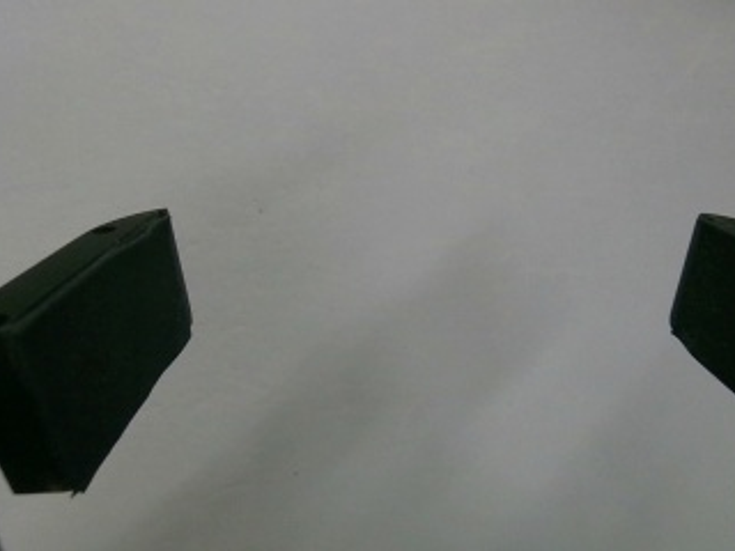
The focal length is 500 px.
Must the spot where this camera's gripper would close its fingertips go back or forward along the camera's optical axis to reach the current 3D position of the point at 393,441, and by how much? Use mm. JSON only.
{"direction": "forward", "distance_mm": 37}

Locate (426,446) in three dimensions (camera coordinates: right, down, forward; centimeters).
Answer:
(1.7, 5.0, 14.4)

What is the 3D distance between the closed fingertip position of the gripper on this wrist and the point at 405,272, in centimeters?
6.2

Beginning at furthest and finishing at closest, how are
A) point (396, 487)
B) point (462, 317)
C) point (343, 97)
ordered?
point (343, 97) → point (462, 317) → point (396, 487)

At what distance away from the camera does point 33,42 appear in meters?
0.206

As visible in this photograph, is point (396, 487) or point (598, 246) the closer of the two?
point (396, 487)

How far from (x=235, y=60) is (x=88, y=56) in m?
0.057

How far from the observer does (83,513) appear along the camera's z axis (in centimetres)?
13.4

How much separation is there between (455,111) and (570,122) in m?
0.048

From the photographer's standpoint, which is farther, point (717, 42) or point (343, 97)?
point (717, 42)

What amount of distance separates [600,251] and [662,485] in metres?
0.079

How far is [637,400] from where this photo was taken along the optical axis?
0.152 meters

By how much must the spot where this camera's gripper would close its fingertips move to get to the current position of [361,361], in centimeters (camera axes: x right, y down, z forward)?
(-1.4, 3.1, 4.8)

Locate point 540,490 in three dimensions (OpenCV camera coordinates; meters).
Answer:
(0.050, 0.062, 0.139)

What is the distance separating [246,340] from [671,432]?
135mm

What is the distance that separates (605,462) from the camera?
143 mm

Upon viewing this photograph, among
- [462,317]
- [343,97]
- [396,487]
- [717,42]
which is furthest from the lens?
[717,42]

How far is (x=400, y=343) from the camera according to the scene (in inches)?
6.20

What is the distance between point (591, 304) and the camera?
0.166 m

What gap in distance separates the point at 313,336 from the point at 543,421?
75mm

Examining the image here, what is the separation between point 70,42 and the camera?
0.680 ft

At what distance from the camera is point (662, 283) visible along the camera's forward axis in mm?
170

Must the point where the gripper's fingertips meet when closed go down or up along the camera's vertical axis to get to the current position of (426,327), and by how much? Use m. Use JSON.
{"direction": "down", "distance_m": 0.021}

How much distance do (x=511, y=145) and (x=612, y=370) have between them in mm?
94

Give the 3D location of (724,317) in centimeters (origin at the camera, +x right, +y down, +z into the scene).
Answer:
(5.8, 0.7, 7.6)

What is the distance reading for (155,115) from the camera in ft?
0.634
